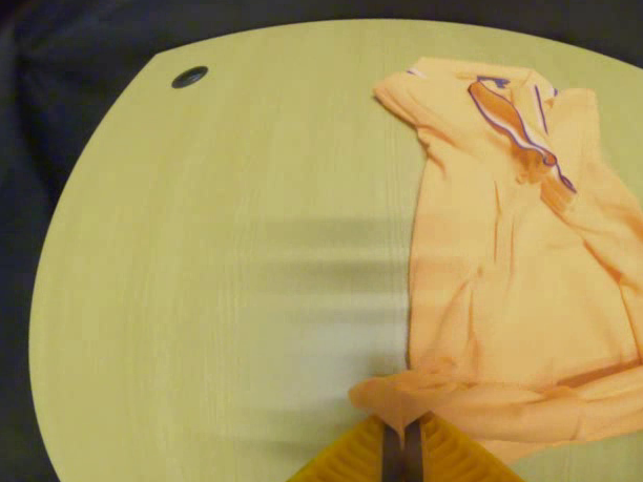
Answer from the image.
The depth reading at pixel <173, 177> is 45.3 cm.
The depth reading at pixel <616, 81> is 45.2 cm.
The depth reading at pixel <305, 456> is 25.2 cm.
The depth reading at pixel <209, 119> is 50.2 cm.
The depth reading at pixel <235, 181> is 42.3 cm.
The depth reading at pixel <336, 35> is 58.6 cm.
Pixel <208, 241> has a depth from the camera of 38.6 cm.
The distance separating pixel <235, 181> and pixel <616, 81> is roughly 80.8 cm.
